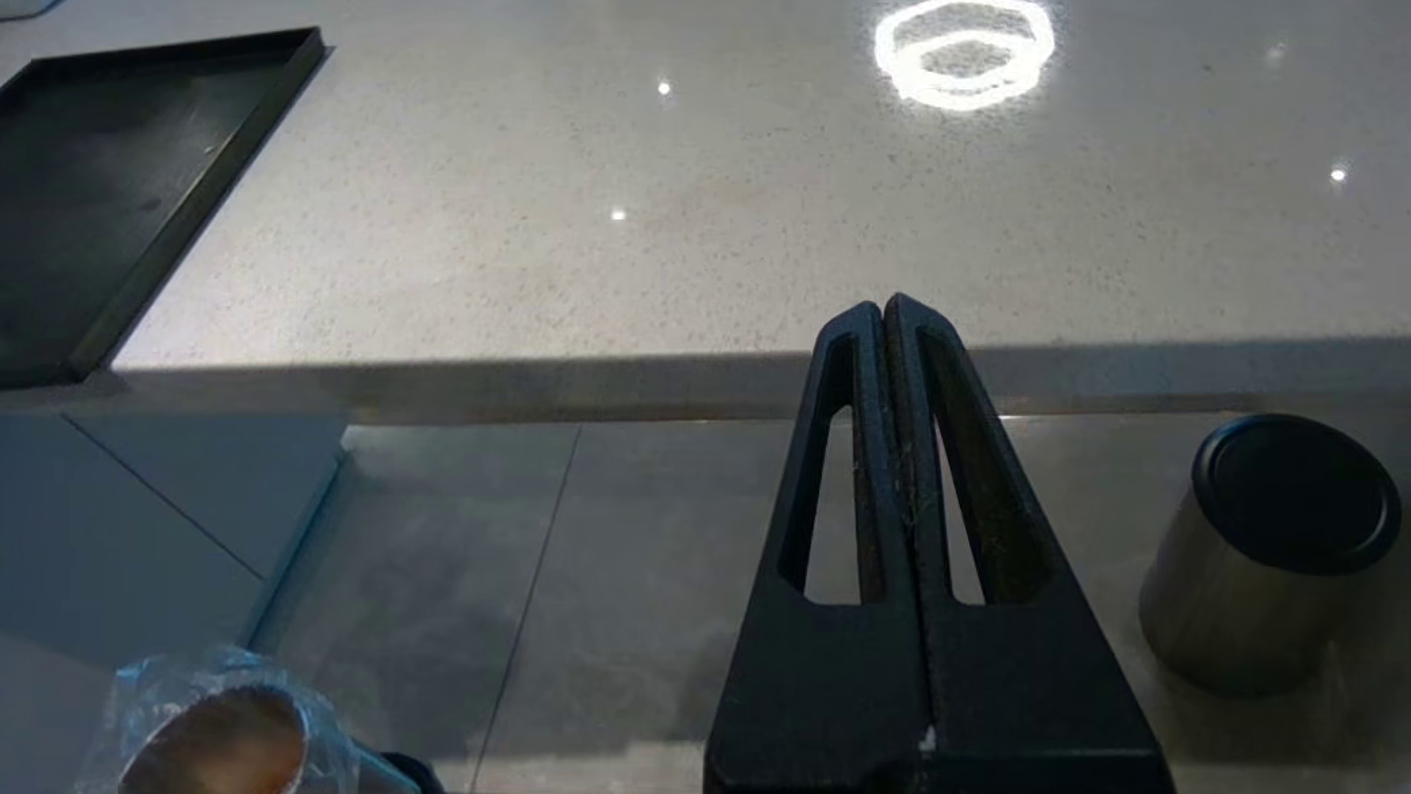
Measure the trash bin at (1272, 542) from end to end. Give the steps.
True size ~ 34.9 cm
Edge pixels: (1201, 686), (1330, 428)
Size in the image = sqrt((1330 - 1201)**2 + (686 - 428)**2) = 288 px
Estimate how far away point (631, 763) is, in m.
1.081
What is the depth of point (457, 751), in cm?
111.5
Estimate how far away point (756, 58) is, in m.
0.587
